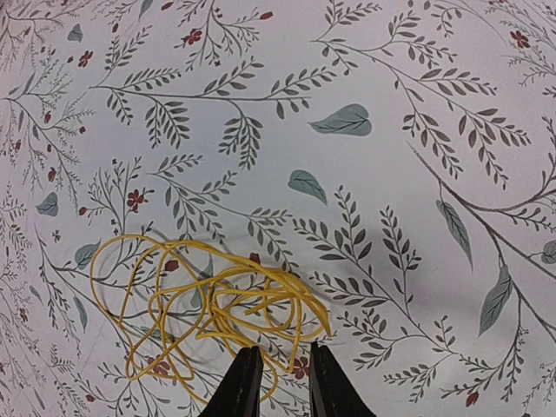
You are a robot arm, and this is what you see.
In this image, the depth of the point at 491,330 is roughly 4.9 inches.
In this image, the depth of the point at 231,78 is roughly 6.4 inches.
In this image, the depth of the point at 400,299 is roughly 5.4 inches.
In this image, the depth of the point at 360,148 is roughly 5.8 inches.
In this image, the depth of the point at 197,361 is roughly 6.1 inches.
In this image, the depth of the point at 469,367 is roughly 5.0 inches.
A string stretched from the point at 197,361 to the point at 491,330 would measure 6.7 inches.
